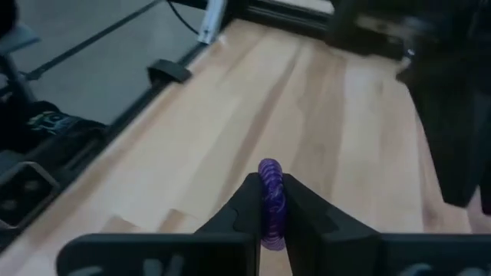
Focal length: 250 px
In this image, is the purple spring keychain at pixel (271, 201) less than 0.9 centimeters from the tips of the fingers? True or false?
=> false
